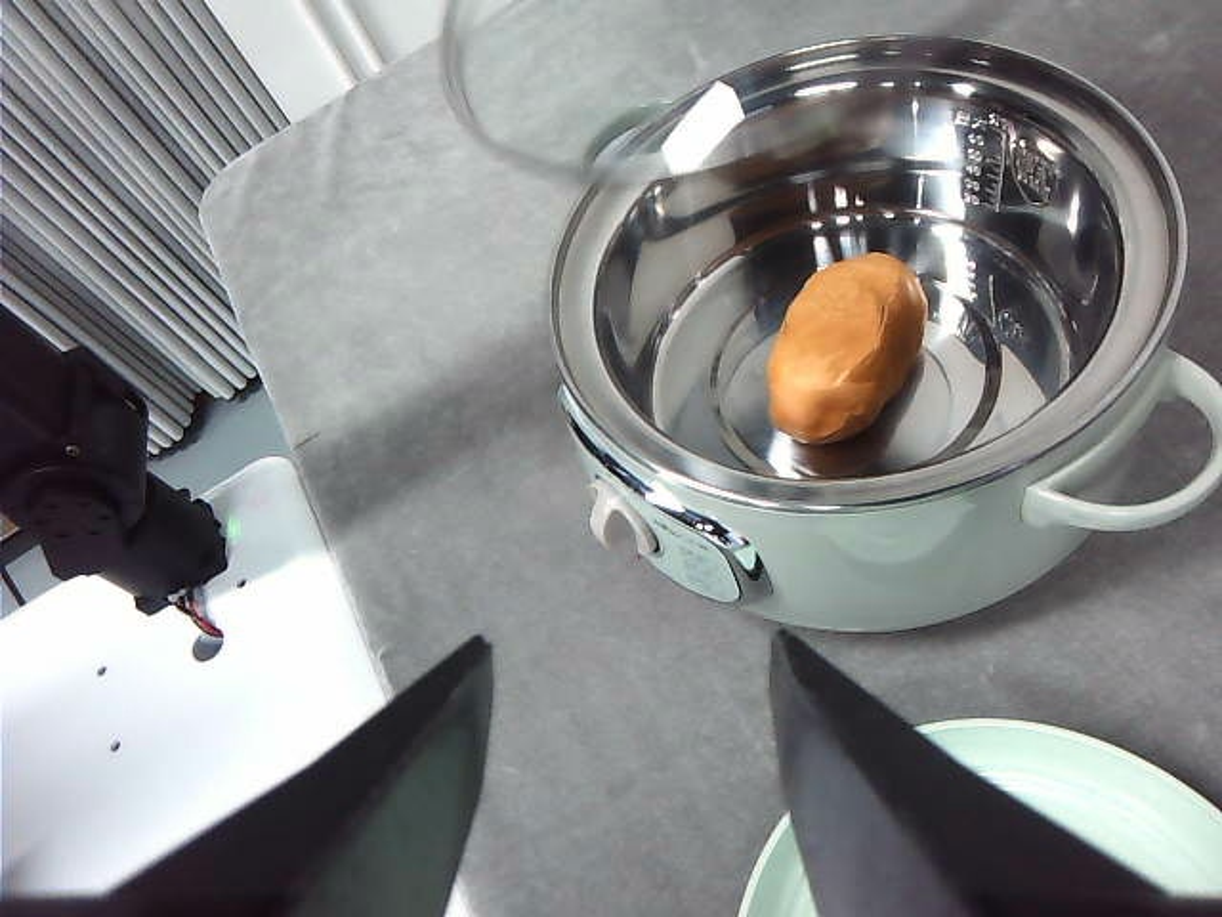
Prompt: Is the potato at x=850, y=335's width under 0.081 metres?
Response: Yes.

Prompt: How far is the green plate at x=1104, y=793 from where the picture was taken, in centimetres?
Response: Approx. 32.7 centimetres.

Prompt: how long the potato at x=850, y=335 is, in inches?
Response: Approx. 3.5 inches.

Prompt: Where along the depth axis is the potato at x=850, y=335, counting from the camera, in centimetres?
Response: Approx. 35.7 centimetres.

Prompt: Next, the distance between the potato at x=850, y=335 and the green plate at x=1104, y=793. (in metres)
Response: Approx. 0.200 metres.

